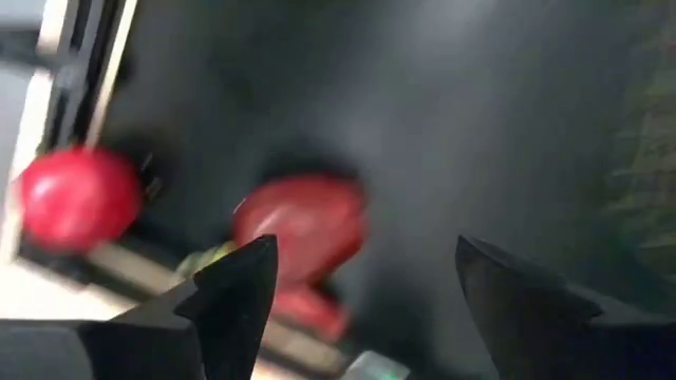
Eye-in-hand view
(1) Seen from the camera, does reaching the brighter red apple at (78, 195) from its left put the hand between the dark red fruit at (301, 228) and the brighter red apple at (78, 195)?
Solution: no
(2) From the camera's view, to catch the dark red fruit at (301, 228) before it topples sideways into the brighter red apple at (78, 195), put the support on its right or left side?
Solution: left
